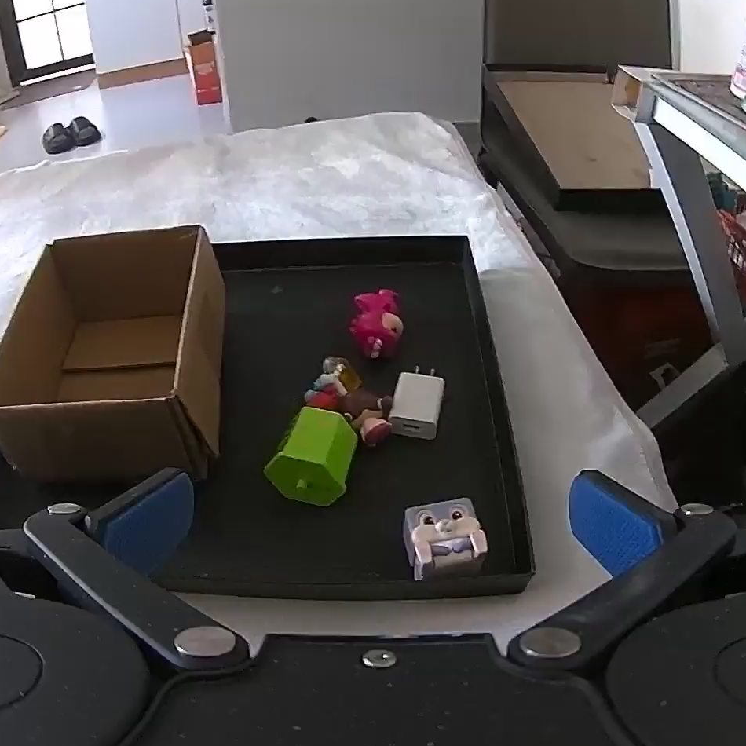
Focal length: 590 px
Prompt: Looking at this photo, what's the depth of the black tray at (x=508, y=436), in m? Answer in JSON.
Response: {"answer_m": 0.406}

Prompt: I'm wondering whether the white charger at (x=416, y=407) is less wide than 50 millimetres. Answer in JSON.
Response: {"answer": true}

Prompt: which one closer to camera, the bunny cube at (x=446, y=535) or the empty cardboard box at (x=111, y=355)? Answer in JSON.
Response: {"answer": "bunny cube"}

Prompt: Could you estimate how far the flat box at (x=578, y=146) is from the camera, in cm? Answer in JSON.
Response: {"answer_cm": 79.2}

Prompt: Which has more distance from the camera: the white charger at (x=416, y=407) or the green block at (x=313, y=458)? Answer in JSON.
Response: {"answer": "white charger"}

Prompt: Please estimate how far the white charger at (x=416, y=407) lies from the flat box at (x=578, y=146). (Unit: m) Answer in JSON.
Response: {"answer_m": 0.552}

